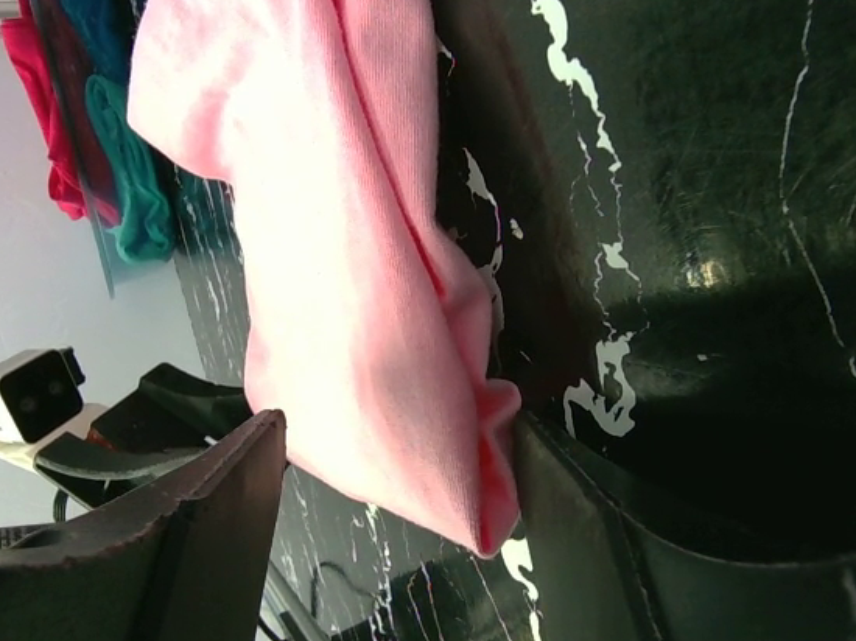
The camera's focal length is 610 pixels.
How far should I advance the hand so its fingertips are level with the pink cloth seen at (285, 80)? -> 0.081 meters.
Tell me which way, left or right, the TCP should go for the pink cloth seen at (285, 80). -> Left.
